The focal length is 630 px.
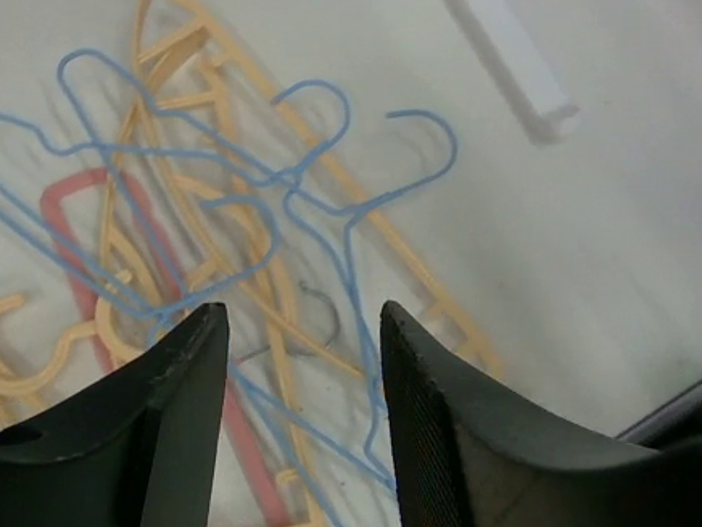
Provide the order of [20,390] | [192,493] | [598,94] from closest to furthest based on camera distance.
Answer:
[192,493]
[20,390]
[598,94]

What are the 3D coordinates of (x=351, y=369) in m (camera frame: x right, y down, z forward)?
(0.000, 0.071, 0.430)

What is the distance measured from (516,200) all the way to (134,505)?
449mm

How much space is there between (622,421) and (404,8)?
1.172 feet

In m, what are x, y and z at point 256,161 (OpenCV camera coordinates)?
(-0.070, -0.076, 0.462)

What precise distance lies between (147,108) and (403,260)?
22.2 centimetres

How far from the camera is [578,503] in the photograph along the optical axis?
4.8 cm

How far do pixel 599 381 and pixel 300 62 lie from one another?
326 mm

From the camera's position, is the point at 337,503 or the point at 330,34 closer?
the point at 337,503

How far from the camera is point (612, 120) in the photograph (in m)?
0.521

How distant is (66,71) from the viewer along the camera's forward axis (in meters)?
0.459

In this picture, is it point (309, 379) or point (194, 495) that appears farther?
point (309, 379)

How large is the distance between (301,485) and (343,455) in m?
0.034

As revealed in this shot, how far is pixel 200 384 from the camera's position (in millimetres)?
115

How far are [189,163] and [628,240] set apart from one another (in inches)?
13.27

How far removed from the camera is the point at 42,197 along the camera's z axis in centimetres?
43.0

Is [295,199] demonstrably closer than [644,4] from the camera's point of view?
Yes

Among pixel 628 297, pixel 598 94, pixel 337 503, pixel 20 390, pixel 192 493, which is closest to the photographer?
pixel 192 493

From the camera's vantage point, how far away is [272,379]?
0.427 m

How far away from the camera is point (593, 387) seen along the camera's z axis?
1.516 ft

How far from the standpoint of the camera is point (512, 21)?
0.506 meters

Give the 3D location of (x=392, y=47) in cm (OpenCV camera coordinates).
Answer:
(3.3, -17.5, 50.7)

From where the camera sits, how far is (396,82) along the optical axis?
500mm
